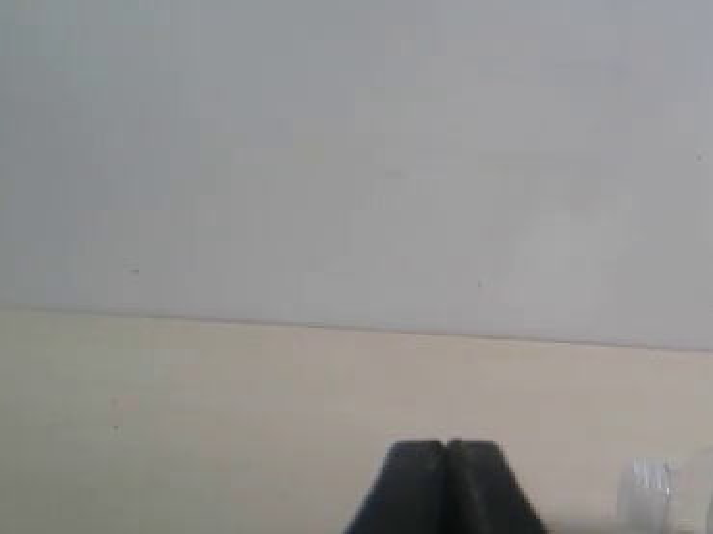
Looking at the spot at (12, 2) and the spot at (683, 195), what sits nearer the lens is the spot at (12, 2).
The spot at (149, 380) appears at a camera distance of 0.604 m.
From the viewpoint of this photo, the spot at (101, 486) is 0.496 m away.
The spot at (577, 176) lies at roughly 0.686 m from the camera.
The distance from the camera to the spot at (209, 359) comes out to 0.642 m.
